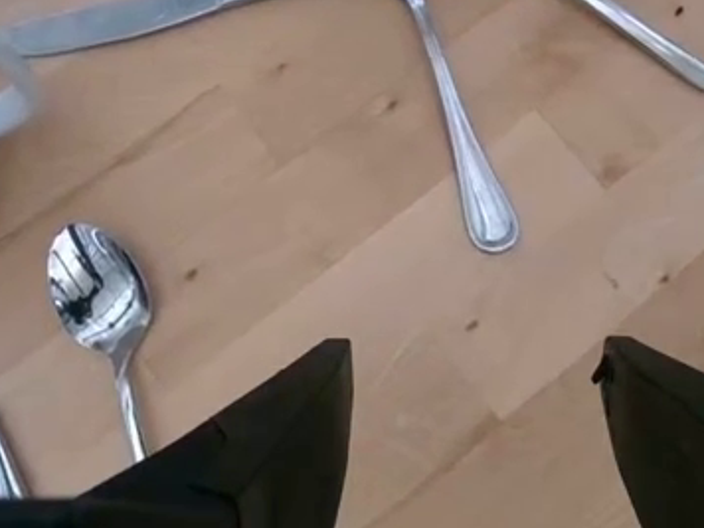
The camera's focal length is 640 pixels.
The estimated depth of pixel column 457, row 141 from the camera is 27.5cm.
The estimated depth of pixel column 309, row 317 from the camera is 26.9cm.
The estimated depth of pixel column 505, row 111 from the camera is 27.9cm.
